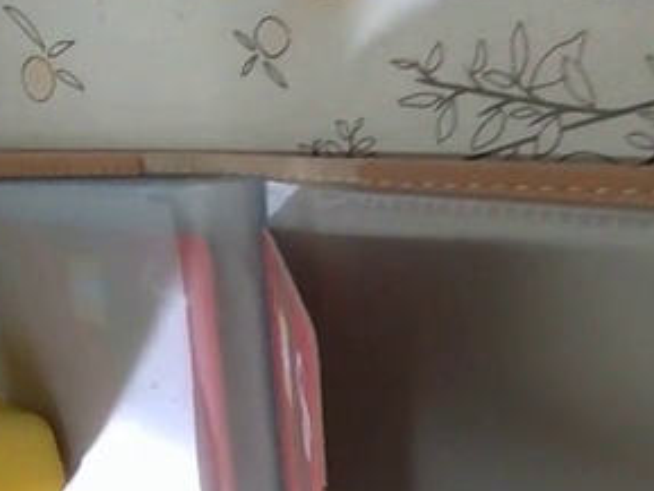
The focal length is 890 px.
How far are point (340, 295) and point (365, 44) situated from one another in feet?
0.113

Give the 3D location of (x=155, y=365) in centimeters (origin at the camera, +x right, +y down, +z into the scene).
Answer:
(-2.8, 1.9, 14.1)

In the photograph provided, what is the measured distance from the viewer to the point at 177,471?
144mm

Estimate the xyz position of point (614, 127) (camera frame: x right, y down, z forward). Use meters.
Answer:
(0.032, -0.013, 0.101)

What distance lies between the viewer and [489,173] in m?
0.110

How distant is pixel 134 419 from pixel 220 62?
0.060 m

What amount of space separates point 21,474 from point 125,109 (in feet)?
0.210

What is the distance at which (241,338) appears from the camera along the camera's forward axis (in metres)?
0.132

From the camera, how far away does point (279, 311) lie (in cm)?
12.9

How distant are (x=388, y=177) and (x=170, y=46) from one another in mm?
42

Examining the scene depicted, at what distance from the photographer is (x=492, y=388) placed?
0.376 feet

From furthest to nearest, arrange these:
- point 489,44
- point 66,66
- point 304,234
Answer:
point 66,66
point 304,234
point 489,44

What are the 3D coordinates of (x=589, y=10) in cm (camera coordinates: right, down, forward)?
(2.9, -2.6, 10.0)

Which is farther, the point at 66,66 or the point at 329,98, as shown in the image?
the point at 66,66

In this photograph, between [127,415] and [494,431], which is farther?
[127,415]

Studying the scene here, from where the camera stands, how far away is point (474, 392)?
11.6 centimetres

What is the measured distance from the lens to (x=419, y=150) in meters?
0.116

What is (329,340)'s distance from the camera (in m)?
0.128

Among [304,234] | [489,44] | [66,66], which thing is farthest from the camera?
[66,66]

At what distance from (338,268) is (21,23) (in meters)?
0.074

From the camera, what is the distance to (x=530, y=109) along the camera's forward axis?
0.106 metres

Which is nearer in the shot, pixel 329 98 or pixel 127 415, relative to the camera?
pixel 329 98

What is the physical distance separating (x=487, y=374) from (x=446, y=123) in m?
0.033
